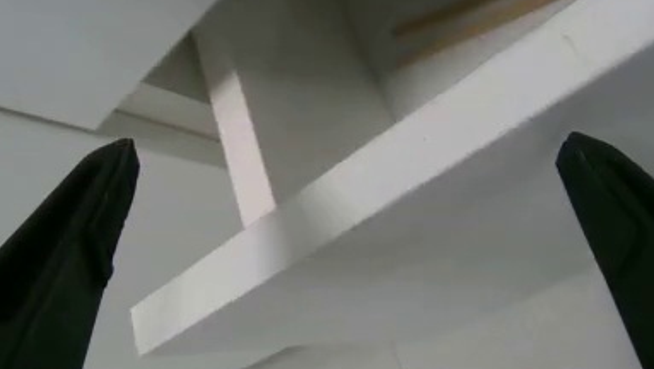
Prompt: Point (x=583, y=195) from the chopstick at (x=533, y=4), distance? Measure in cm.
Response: Approximately 25.6 cm.

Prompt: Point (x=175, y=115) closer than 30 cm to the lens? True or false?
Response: True.

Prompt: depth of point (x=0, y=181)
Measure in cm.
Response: About 22.8 cm from the camera.

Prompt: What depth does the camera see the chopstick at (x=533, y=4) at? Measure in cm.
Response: Its depth is about 33.9 cm.

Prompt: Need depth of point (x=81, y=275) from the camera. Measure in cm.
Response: About 9.7 cm from the camera.

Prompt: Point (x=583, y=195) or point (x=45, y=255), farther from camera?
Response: The farther one is point (x=583, y=195).

